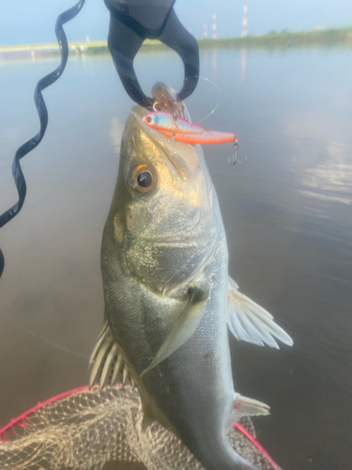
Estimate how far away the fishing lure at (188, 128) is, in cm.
25.5
